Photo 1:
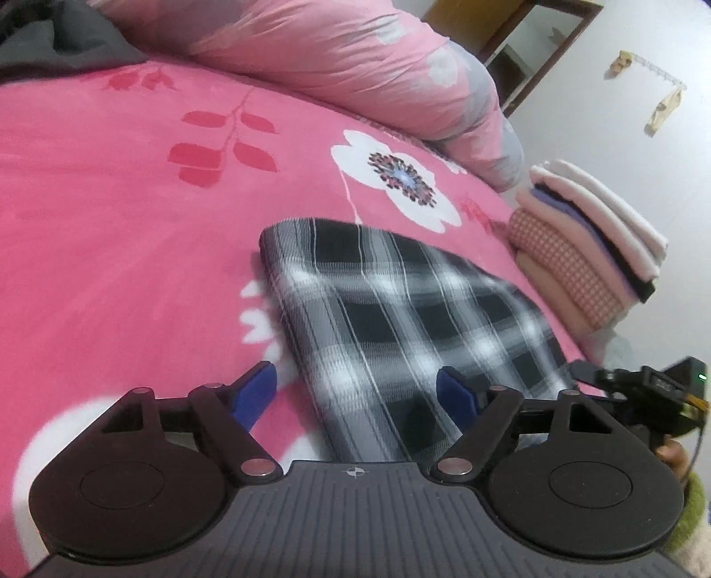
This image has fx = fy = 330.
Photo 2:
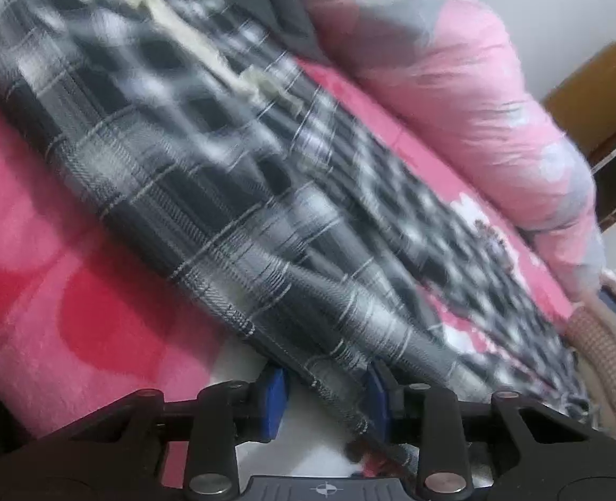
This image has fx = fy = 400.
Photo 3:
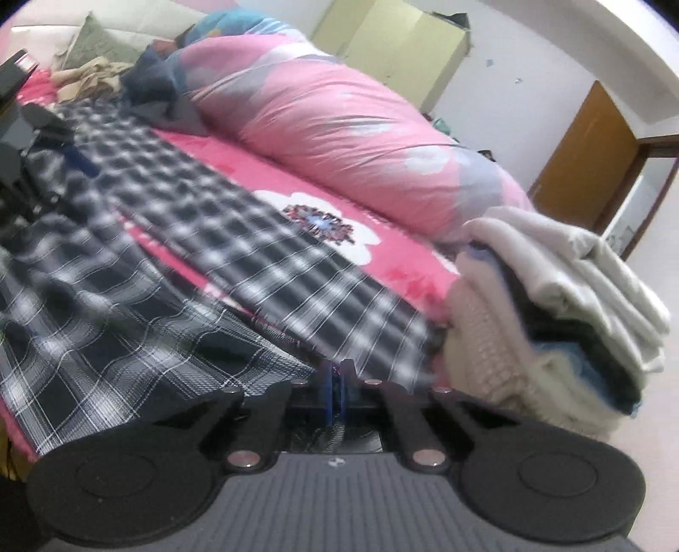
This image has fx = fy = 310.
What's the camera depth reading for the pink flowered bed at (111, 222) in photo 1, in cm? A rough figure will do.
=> approx. 15cm
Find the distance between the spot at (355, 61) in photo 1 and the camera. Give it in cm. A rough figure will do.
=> approx. 45cm
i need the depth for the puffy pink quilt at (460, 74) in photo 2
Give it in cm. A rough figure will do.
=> approx. 61cm
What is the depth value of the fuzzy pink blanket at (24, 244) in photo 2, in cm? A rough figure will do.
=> approx. 11cm
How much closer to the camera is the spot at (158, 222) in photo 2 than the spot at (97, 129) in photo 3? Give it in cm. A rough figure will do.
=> 30cm
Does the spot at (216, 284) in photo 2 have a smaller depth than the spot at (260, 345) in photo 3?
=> yes
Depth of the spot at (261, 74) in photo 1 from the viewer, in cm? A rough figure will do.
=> approx. 42cm
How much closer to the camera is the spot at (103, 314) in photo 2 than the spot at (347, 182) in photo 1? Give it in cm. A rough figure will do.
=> 23cm
